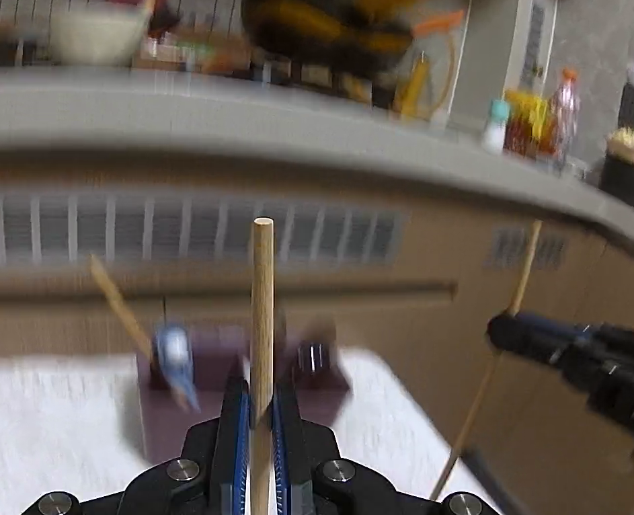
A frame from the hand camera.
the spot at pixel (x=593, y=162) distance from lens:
0.941 m.
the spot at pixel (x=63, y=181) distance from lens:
0.318 m.
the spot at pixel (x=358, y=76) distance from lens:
0.637 m.
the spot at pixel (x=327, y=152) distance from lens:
0.403 m.
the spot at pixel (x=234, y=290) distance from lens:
0.460 m.
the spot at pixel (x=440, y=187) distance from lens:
0.528 m.
